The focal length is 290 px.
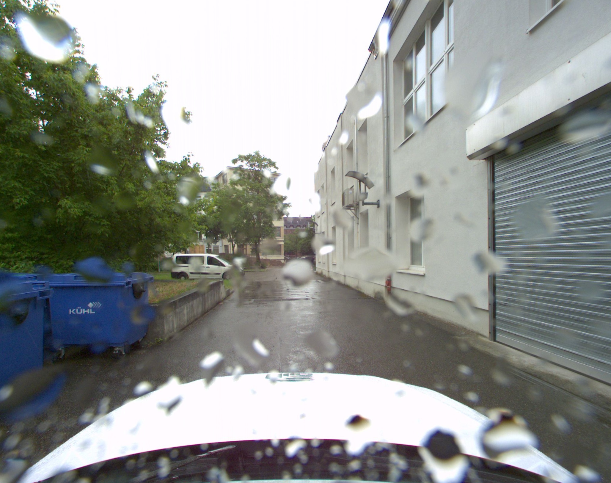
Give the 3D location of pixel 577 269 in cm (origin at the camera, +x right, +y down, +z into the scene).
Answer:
(339, 36, 387)

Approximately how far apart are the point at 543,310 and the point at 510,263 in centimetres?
84

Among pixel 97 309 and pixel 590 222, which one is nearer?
pixel 590 222

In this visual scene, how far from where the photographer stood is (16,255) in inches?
240

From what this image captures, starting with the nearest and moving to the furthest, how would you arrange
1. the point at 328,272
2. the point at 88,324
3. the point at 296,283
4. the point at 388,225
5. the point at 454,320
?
the point at 88,324 < the point at 454,320 < the point at 388,225 < the point at 296,283 < the point at 328,272

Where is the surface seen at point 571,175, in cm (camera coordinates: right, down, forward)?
(336, -81, 402)

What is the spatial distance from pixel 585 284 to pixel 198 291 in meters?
7.22

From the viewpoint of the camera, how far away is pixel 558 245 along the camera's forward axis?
4.12 meters

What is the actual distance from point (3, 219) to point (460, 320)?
10709mm

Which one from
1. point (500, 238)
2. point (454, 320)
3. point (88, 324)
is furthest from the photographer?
point (454, 320)

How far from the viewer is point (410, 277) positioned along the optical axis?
327 inches

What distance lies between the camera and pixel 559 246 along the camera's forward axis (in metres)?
4.09

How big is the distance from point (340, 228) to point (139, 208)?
10180 millimetres

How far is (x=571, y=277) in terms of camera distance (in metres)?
4.00

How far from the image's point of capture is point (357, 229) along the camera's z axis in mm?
12876

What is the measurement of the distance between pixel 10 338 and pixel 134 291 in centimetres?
173

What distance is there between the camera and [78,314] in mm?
3948

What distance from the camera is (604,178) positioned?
11.9ft

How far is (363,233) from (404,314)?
18.3 ft

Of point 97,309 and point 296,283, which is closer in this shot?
point 97,309

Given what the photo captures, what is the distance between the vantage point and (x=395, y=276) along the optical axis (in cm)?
920

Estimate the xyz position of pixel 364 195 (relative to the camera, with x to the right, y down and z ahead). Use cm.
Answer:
(195, -150, 1016)

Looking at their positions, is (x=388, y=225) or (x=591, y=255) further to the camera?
(x=388, y=225)
